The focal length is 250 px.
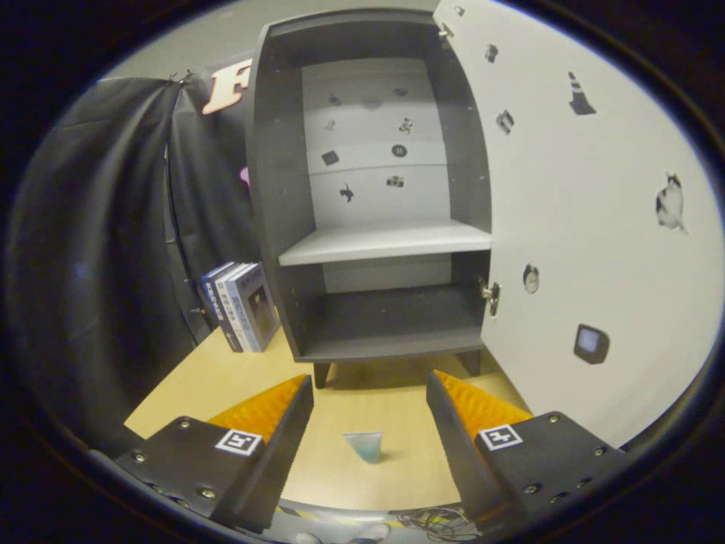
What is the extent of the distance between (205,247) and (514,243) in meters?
0.833

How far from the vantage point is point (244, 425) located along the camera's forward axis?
0.075m

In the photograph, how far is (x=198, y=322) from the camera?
80.4 centimetres

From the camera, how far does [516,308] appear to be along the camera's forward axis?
284mm

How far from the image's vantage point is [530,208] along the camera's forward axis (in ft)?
0.748

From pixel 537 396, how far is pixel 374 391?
338mm

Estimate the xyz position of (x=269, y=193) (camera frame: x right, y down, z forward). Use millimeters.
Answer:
(-143, -138, 344)

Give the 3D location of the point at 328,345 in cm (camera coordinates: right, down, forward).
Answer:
(-6.7, 16.1, 45.1)

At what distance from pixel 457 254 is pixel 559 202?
417 millimetres

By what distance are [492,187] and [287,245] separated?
0.352 meters

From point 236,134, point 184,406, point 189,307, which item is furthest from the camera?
point 189,307

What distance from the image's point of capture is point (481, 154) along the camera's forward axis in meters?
0.334

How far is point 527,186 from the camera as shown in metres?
0.223

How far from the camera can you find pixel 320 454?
1.028 ft

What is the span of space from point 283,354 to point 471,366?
480mm

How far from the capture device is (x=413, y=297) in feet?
1.993

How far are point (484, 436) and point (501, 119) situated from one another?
1.190 ft

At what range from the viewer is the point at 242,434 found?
63 millimetres

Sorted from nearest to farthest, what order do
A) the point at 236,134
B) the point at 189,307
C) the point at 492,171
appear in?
the point at 492,171, the point at 236,134, the point at 189,307

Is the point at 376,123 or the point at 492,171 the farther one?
the point at 376,123

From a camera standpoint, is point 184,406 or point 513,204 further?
point 184,406

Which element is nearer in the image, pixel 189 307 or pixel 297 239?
pixel 297 239

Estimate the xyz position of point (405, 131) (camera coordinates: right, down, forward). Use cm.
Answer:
(10.6, -41.5, 53.0)
